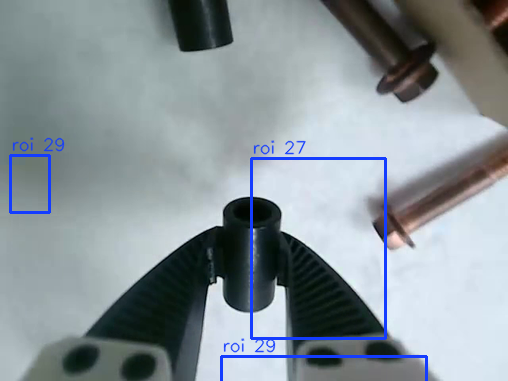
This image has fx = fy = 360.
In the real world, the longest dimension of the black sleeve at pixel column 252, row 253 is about 40 mm.
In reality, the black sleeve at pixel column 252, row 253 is 27 mm wide.
